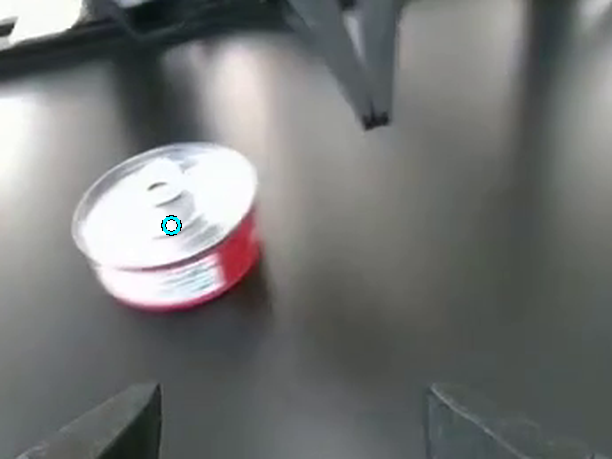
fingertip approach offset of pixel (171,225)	14.8 cm
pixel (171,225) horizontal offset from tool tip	4.2 cm left
